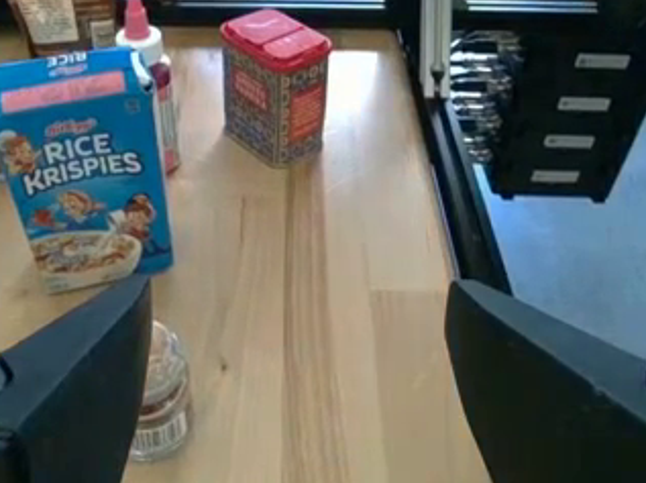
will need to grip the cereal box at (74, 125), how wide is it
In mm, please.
approximately 73 millimetres
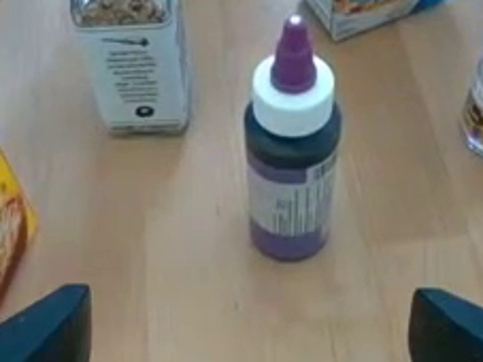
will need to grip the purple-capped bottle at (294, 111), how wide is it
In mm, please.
approximately 33 millimetres
